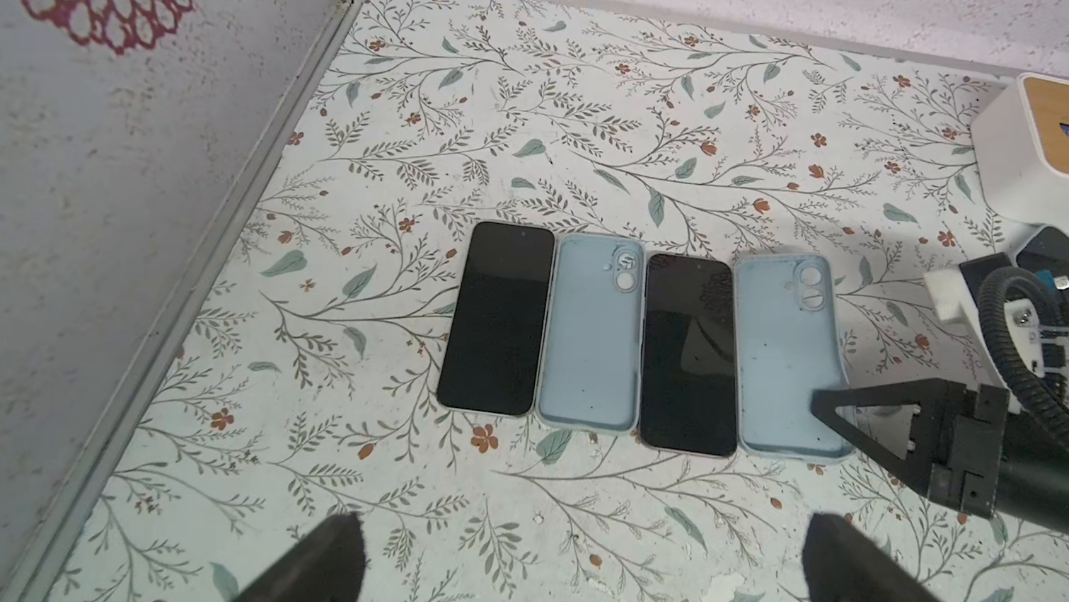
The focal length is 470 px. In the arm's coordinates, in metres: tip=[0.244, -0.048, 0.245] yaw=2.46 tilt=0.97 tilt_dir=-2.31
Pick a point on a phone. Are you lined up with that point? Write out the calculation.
Phone: at (692, 355)
Going straight down, the gripper lands at: (562, 542)
Offset right in the image ≈ 0.094 m
Offset up in the image ≈ 0.116 m
Image right, in the arm's axes = (cos(yaw), sin(yaw)) = (cos(2.46), sin(2.46)) = (-0.777, 0.630)
Image up, in the arm's axes = (-sin(yaw), cos(yaw)) = (-0.630, -0.777)
Move = offset right × image right + offset up × image up = 0.094 × (-0.777, 0.630) + 0.116 × (-0.630, -0.777) = (-0.146, -0.031) m
New position = tip + move = (0.244, -0.048) + (-0.146, -0.031) = (0.098, -0.079) m
Length of the move = √((-0.146)² + (-0.031)²) = 0.149 m
Lined up (within 0.02 m)? 0.149 ≥ 0.02, so no
